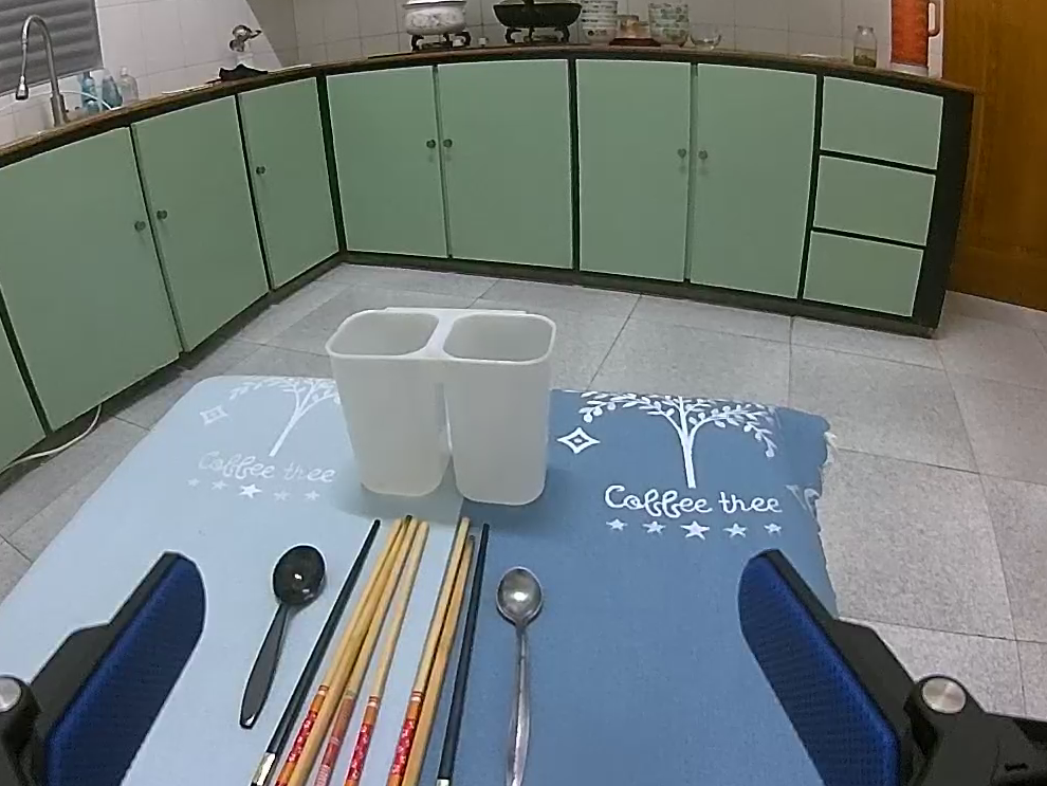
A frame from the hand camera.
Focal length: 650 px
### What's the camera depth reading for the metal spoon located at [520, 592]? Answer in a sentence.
The depth at the metal spoon located at [520, 592] is 38.8 centimetres.

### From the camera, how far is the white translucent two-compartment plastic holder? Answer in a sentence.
The white translucent two-compartment plastic holder appears at a camera distance of 43.3 centimetres.

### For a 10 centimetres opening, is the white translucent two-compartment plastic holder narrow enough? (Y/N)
N.

